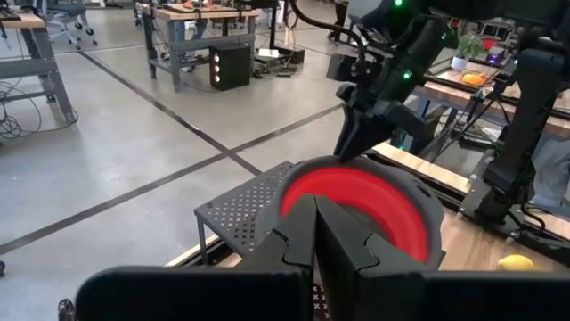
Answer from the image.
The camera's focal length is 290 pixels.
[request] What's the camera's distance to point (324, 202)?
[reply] 9.8 centimeters
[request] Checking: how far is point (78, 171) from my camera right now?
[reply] 207.8 centimeters
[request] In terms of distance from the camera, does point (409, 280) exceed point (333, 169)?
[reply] no
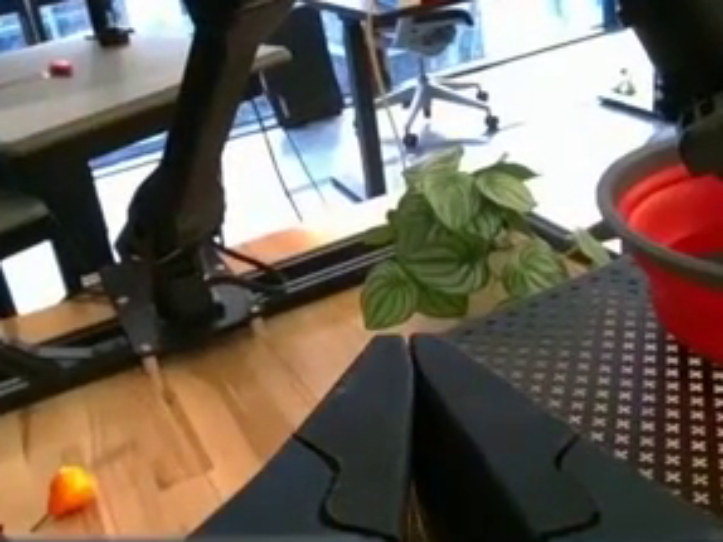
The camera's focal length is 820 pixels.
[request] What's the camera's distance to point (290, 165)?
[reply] 356.9 centimeters
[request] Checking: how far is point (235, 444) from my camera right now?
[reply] 65.2 centimeters
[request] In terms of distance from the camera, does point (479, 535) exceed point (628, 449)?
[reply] no
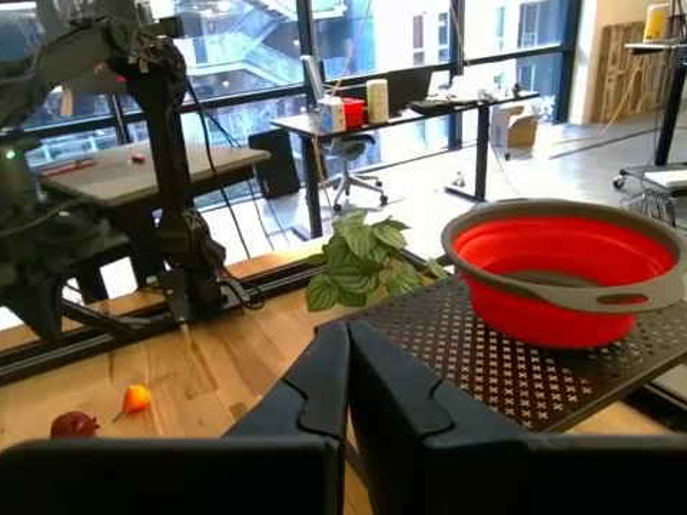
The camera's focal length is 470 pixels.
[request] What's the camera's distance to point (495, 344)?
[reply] 43.3 centimeters
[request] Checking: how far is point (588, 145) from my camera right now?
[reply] 470.3 centimeters
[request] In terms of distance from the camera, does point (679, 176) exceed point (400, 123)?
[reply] yes
